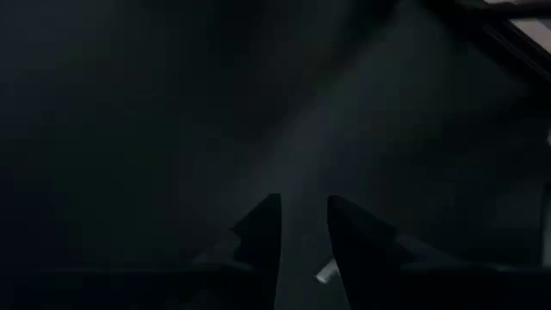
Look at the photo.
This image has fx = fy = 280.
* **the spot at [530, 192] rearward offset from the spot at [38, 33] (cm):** 15.4
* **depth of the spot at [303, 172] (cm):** 31.7
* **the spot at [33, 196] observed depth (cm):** 23.4
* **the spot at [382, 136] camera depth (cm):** 36.7
